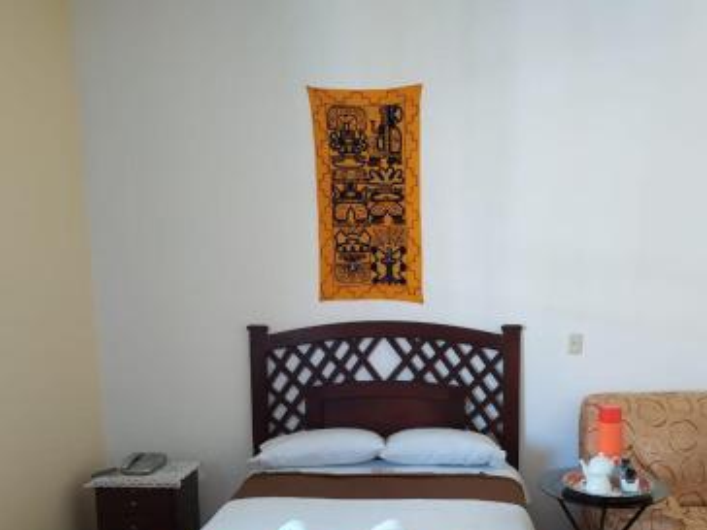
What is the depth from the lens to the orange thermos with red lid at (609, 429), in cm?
284.6
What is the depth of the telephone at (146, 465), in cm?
340.7
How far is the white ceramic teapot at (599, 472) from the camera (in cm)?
272.1
